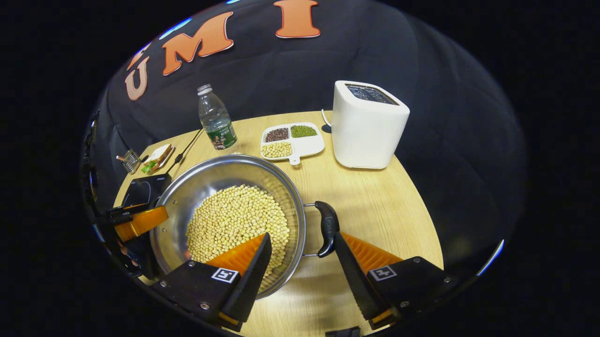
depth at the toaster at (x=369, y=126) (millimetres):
220
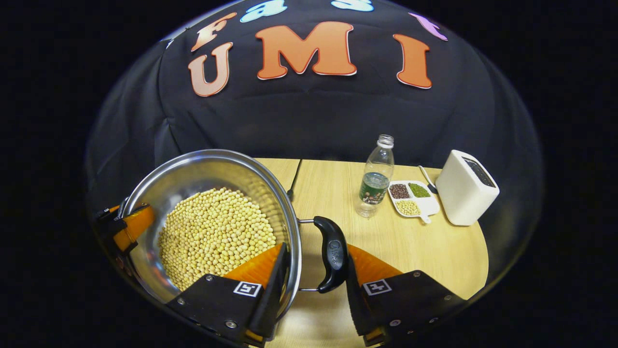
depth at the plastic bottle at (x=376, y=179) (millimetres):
291
